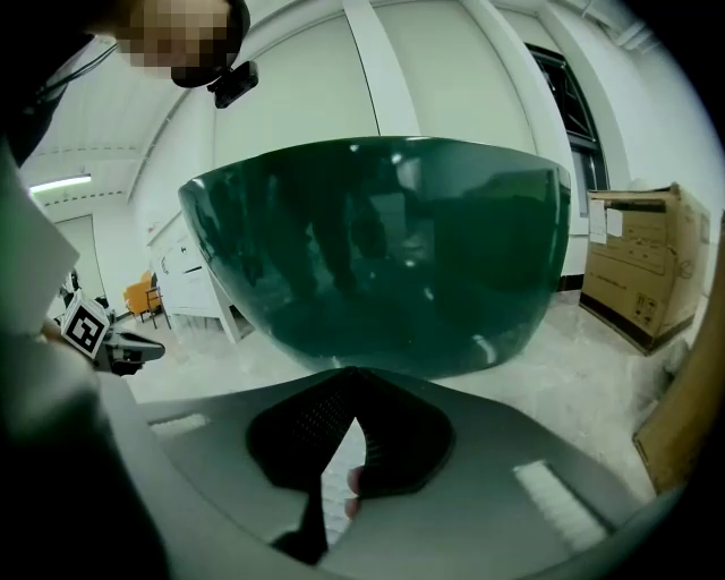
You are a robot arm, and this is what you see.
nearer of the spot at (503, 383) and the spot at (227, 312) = spot at (503, 383)
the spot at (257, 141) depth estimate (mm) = 977
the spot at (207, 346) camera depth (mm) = 751
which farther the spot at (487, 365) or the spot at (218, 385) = spot at (218, 385)
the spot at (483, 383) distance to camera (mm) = 368
